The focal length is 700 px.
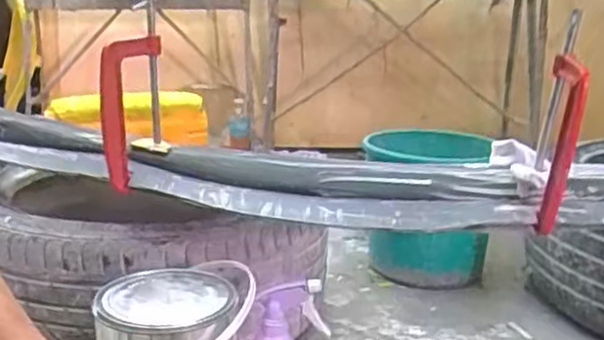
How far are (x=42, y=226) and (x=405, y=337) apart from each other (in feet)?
2.006

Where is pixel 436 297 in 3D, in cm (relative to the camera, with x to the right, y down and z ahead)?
(25.8, 24.6, 134.6)

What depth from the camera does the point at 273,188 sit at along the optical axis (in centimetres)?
89.0

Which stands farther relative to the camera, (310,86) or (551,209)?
(310,86)

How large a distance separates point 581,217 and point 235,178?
42.5 centimetres

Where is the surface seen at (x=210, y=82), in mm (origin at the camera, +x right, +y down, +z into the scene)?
(-327, -313, 2484)

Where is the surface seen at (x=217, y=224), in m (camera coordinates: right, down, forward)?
(-0.120, 0.077, 0.979)

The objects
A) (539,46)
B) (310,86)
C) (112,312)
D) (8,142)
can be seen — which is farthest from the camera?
(310,86)

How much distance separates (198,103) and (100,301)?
3.679ft

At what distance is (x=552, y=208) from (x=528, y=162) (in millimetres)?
98

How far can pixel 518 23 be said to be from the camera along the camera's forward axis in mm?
2372

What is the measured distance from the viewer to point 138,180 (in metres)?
0.931

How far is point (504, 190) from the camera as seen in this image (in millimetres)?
857

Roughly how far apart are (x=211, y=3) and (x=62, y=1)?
492mm

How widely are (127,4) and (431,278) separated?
140.4 centimetres

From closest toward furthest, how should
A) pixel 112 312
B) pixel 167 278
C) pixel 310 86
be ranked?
pixel 112 312 < pixel 167 278 < pixel 310 86

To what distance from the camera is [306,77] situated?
253.7 cm

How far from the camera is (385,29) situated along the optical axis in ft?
7.801

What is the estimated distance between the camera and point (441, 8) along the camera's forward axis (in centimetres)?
235.0

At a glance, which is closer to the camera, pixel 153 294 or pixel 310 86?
pixel 153 294

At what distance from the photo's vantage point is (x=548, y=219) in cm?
81.3

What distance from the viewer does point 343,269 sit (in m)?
1.455
